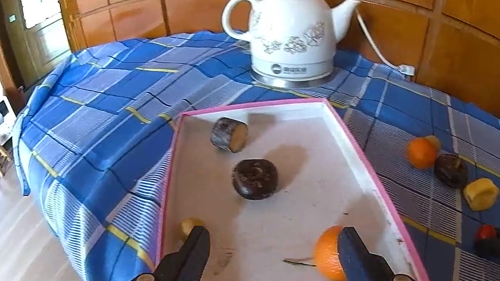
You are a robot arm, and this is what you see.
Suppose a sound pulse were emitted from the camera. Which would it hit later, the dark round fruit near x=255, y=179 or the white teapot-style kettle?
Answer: the white teapot-style kettle
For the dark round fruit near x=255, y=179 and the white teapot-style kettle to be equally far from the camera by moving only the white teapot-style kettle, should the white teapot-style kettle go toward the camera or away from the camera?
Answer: toward the camera
